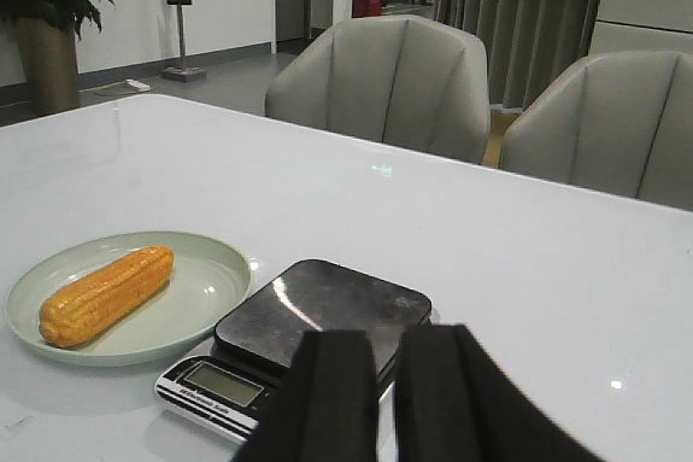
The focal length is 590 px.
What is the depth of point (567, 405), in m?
0.46
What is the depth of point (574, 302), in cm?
59.0
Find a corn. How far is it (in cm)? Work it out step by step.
Position in the image: (107, 293)
Edges: (41, 334), (174, 263)
Size in the image = sqrt((174 - 41)**2 + (334 - 263)**2) = 151 px
True size ~ 12.5 cm
Distance = focal length * true size / size in the image = 590 * 12.5 / 151 = 48.8 cm
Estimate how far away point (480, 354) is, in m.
0.10
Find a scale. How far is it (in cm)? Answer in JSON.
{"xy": [322, 310], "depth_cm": 48.2}
